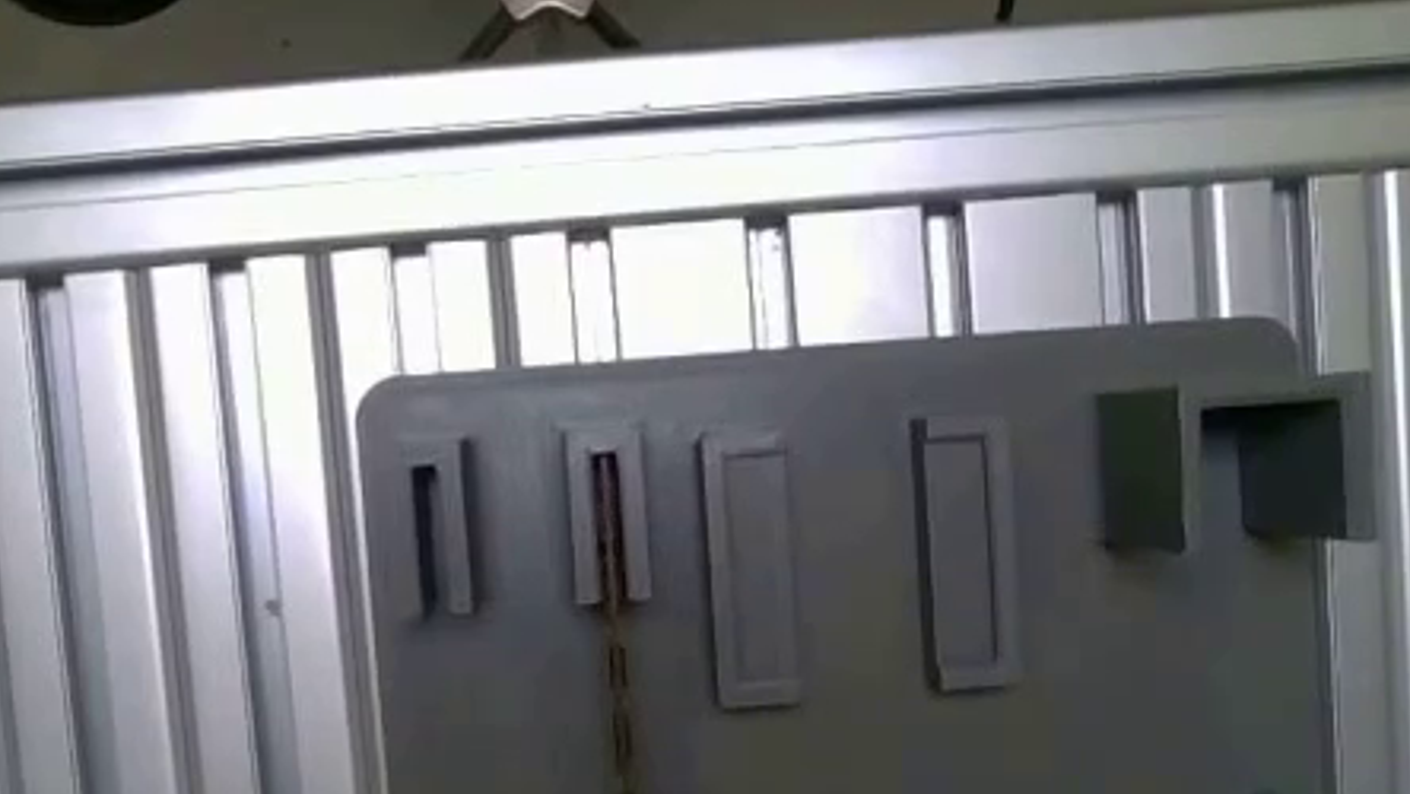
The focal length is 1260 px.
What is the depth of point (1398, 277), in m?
0.282
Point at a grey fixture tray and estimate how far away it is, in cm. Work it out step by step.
Location: (982, 598)
Opposite edges: (388, 786), (1325, 715)
Span in the image = √((1325 - 388)² + (786 - 715)²) = 940 px
Physical span ≈ 21.1 cm
Distance from the camera = focal length · physical span / span in the image = 1260 · 21.1 / 940 = 28.3 cm
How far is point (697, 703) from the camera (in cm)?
27.4
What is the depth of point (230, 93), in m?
0.271
